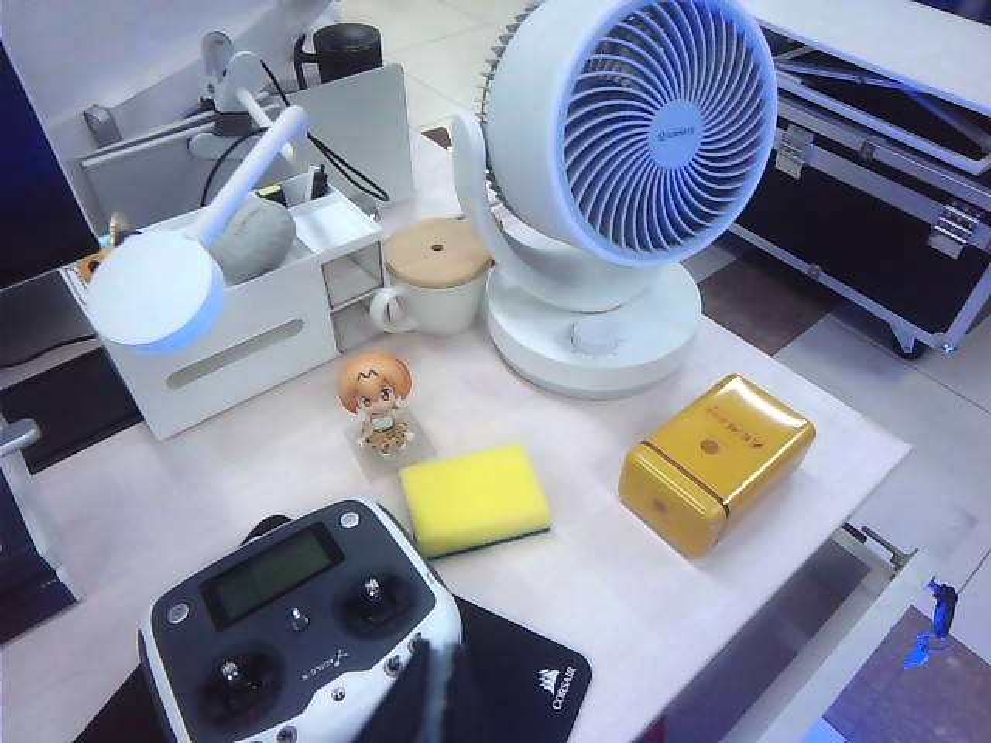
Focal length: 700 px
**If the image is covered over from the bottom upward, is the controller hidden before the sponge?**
Yes.

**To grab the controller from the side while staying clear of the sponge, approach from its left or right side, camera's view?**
Left.

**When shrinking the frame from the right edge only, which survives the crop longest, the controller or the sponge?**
The controller.

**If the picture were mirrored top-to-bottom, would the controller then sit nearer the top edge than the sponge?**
Yes.

